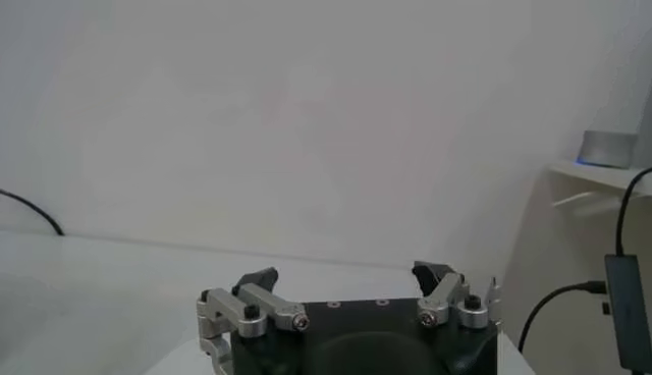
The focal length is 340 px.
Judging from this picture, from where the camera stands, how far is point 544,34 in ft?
1.652

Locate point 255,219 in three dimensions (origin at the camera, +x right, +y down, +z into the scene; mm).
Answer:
(-130, 45, 592)

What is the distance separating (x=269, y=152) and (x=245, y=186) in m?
0.075

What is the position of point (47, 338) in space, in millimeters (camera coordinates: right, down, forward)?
(-296, 152, 350)

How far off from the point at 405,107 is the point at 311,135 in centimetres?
15.9

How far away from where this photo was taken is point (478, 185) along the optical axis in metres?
0.566

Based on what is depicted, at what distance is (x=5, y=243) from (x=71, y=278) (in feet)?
0.652

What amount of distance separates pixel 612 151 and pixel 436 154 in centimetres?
24.2

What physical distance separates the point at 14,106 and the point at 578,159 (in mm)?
915

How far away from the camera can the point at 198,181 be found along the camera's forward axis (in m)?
0.578

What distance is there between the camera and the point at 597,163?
484mm

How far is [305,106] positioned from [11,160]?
1.694 ft

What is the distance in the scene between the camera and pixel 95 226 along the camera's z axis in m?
0.601

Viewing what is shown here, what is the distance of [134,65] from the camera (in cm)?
53.4

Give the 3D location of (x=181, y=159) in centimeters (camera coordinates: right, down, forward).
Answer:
(-25.1, -5.9, 56.9)

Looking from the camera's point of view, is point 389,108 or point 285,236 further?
point 285,236

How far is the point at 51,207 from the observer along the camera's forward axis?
592 mm

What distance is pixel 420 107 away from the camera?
0.536m

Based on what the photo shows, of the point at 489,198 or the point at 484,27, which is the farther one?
the point at 489,198

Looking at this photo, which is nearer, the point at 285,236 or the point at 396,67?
the point at 396,67

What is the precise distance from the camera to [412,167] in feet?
1.840
